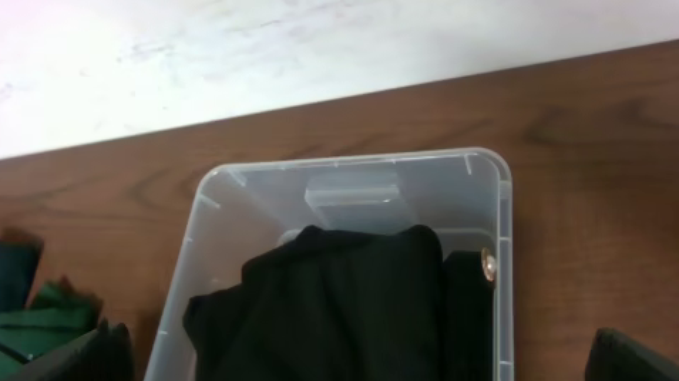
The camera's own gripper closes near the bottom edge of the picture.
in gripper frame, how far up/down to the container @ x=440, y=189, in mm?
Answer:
down: 91 millimetres
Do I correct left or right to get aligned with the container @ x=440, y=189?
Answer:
right
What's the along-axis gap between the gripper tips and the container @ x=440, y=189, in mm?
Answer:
292 millimetres
